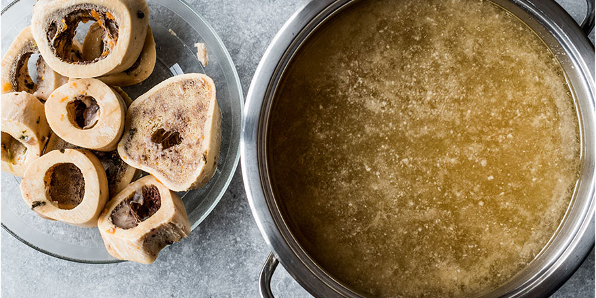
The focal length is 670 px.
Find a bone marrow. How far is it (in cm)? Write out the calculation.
Location: (175, 132)
Edges: (164, 183), (188, 74)
Apparent size = sqrt((188 - 164)**2 + (183 - 74)**2) = 112 px
True size ~ 6.2 cm
Distance = focal length * true size / apparent size = 670 * 6.2 / 112 = 37.1 cm
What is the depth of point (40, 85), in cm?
38.4
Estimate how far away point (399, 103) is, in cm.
34.4
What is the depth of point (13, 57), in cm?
37.8
